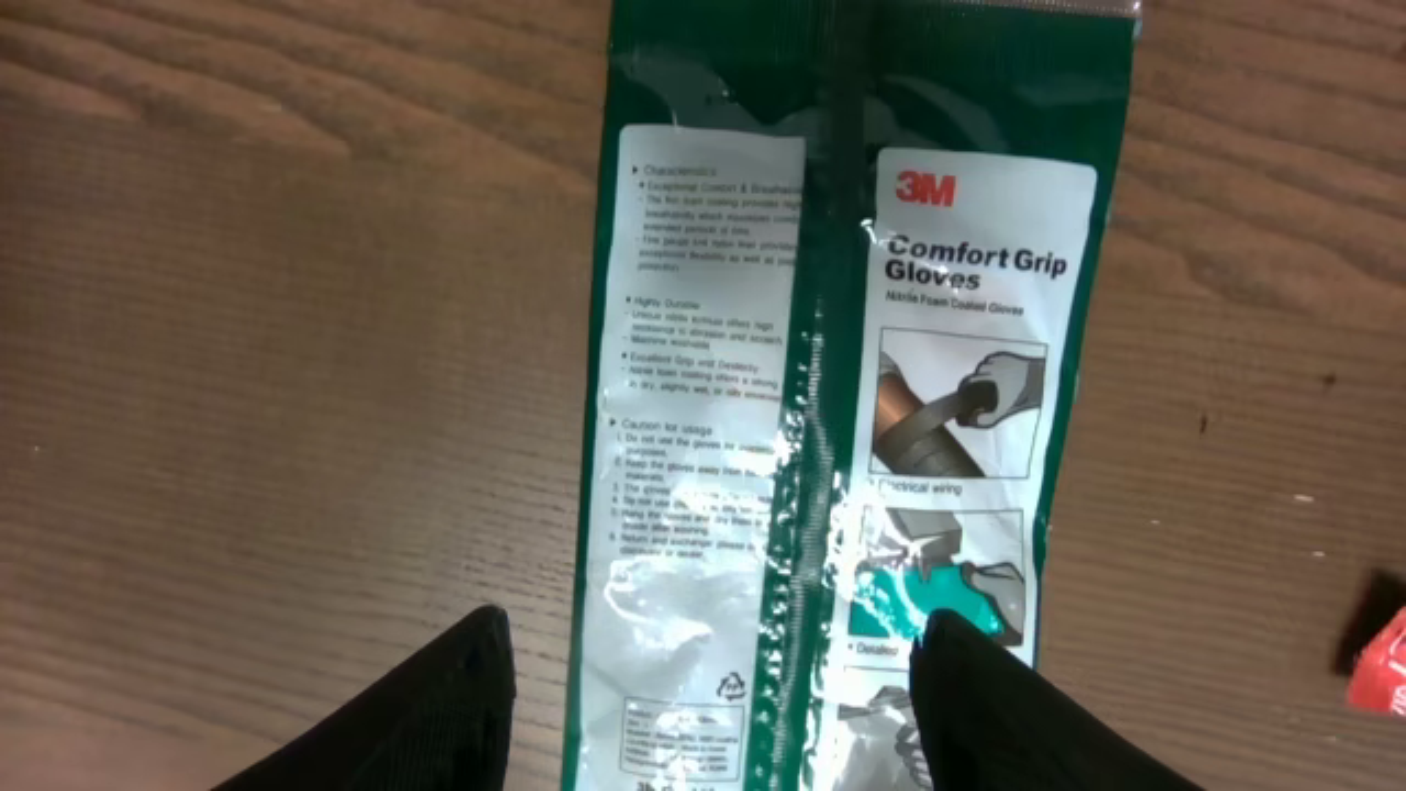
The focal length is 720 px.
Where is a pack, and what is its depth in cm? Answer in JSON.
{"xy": [862, 146], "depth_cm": 18.4}
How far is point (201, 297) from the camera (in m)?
0.203
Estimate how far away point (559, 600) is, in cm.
21.1
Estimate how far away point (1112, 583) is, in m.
0.211
